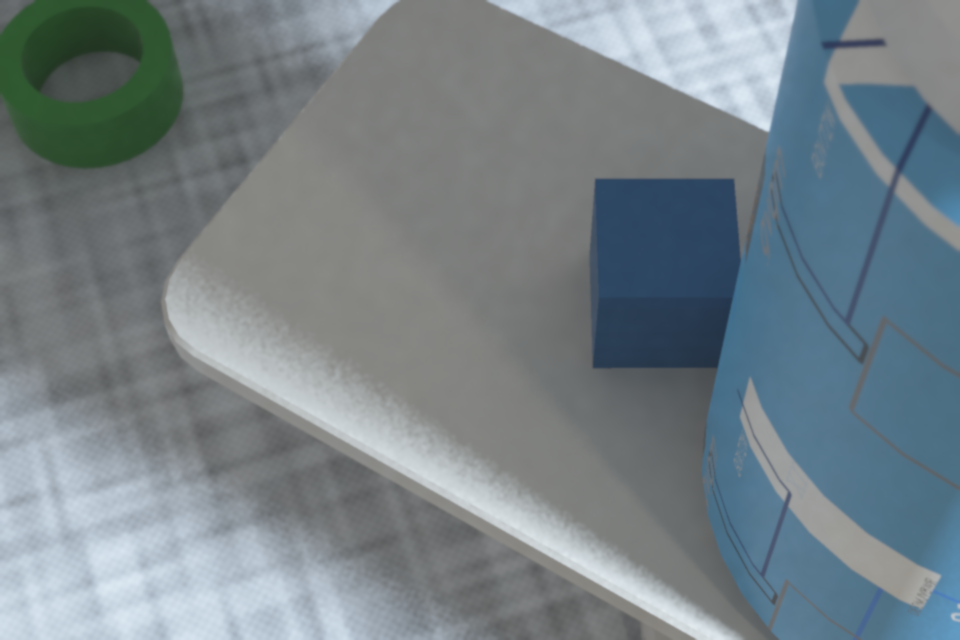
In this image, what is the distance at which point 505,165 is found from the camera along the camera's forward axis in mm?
340

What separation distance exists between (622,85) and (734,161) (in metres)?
0.029

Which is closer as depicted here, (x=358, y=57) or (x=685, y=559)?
(x=685, y=559)

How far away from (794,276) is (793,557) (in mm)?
61

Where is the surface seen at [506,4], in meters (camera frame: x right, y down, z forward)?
(0.007, -0.089, 0.484)

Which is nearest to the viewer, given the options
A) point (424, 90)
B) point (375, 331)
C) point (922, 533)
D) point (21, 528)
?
point (922, 533)

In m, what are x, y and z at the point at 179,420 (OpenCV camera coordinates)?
(-0.073, 0.024, 0.420)

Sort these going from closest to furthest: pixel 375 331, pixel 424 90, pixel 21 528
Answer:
pixel 375 331
pixel 424 90
pixel 21 528

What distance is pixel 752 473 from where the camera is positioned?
25.9cm

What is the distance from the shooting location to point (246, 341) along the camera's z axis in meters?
0.321

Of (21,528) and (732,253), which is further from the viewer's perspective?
(21,528)

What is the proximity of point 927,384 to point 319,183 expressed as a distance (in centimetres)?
16.6

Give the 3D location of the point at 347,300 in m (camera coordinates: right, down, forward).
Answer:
(-0.025, -0.004, 0.325)

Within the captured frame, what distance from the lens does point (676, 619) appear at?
0.292m

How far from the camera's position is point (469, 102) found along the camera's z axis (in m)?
0.348

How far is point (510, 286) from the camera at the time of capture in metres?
0.326

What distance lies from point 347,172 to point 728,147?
0.075 meters

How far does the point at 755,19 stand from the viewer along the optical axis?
480 millimetres

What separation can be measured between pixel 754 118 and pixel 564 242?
0.149 metres

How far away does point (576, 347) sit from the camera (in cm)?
31.9

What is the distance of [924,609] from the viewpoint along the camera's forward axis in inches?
9.52

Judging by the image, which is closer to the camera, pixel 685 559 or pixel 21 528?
pixel 685 559

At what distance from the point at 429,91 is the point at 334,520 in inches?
4.40
